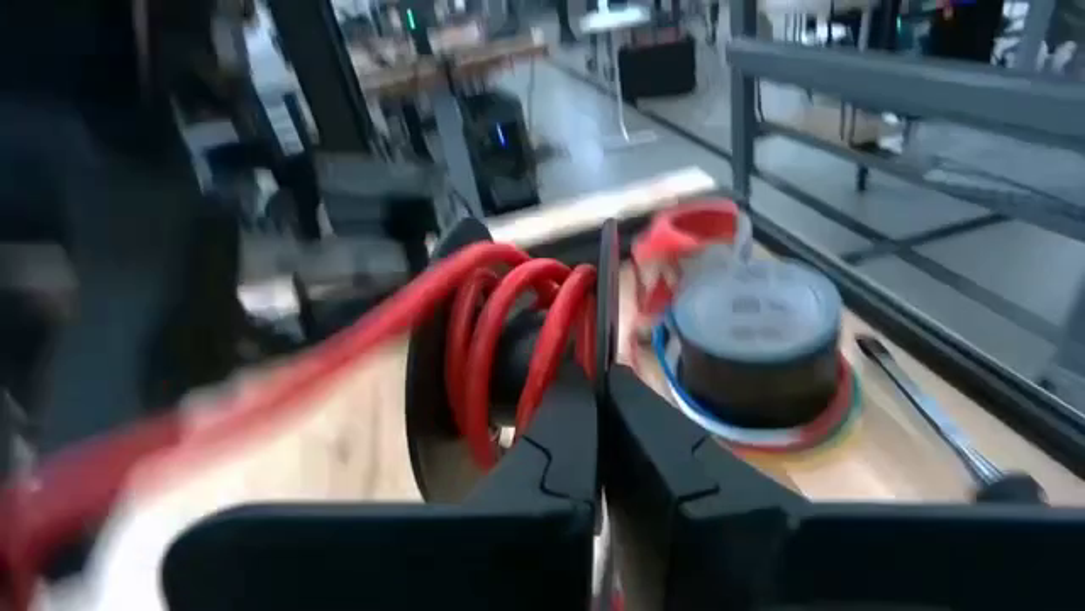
* **the spool @ (755, 313) grasp width:** 0.093 metres
* **the spool @ (755, 313) depth (from camera):** 0.372 metres
